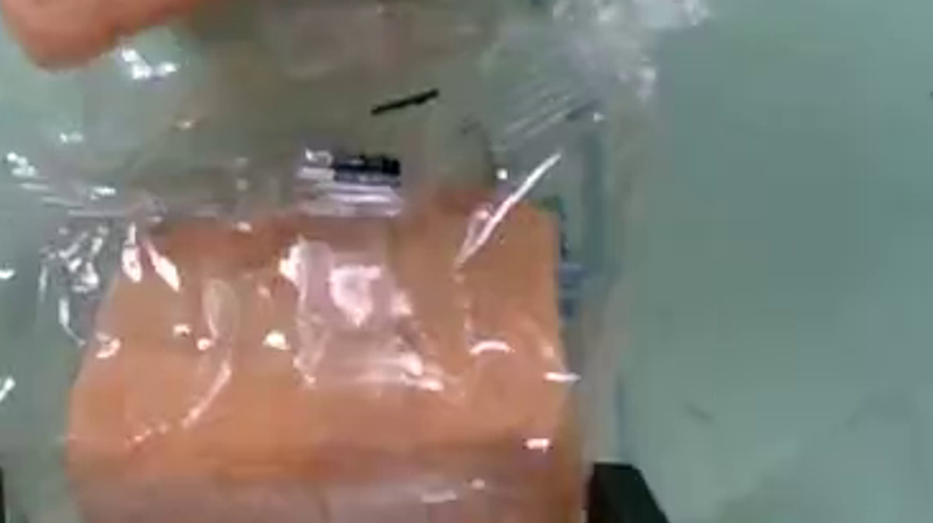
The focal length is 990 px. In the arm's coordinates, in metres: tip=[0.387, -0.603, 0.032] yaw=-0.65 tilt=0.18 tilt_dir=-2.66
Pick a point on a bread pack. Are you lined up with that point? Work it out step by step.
Bread pack: at (327, 475)
Spot straight below the gripper: (301, 477)
Offset right in the picture ≈ 0.008 m
Offset up in the picture ≈ 0.020 m
Picture right, in the arm's axes = (cos(yaw), sin(yaw)) = (cos(-0.65), sin(-0.65)) = (0.796, -0.605)
Picture up, in the arm's axes = (-sin(yaw), cos(yaw)) = (0.605, 0.796)
Move = offset right × picture right + offset up × picture up = 0.008 × (0.796, -0.605) + 0.020 × (0.605, 0.796) = (0.018, 0.011) m
Goal = tip + move = (0.387, -0.603) + (0.018, 0.011) = (0.405, -0.592) m
Length of the move = √(0.018² + 0.011²) = 0.021 m
Lined up (within 0.02 m)? 0.021 ≥ 0.02, so no
